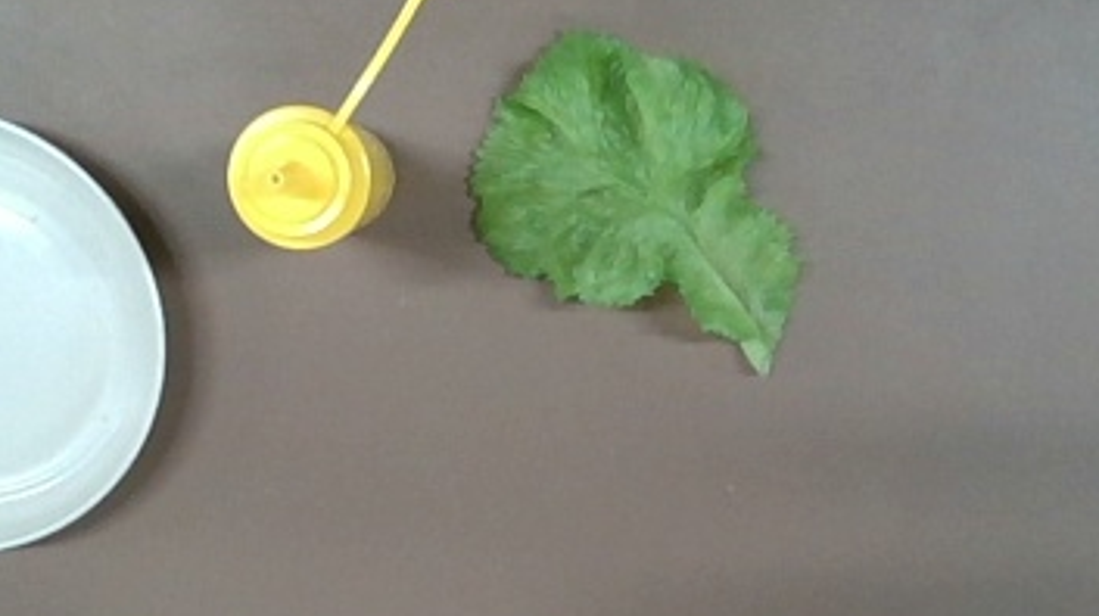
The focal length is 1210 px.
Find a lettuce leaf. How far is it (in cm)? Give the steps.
Position in the image: (611, 197)
Endpoints: (488, 129), (795, 243)
Size in pixels = √((795 − 488)² + (243 − 129)²) = 327 px
True size ≈ 14.5 cm
Depth = focal length × true size / size in pixels = 1210 × 14.5 / 327 = 53.7 cm
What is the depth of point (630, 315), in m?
0.55
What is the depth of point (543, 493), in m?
0.56
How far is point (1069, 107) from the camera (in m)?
0.53
